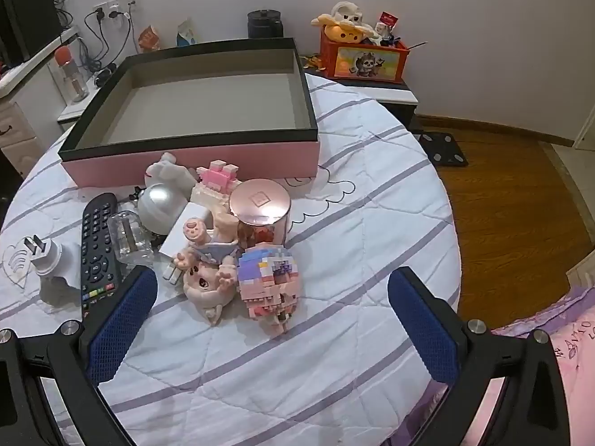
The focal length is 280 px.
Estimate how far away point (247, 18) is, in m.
0.93
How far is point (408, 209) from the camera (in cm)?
24.6
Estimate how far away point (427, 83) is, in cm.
121.5
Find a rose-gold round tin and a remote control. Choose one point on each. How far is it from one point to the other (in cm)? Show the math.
Rose-gold round tin: pixel (259, 204), depth ≈ 19.9 cm
Remote control: pixel (100, 272), depth ≈ 19.0 cm
Offset in the image plane ≈ 14.5 cm
Depth offset = 19.9 − 19.0 = 0.9 cm
Total distance = √(offset in the image plane² + depth offset²) = √(14.5² + 0.9²) = 14.5 cm
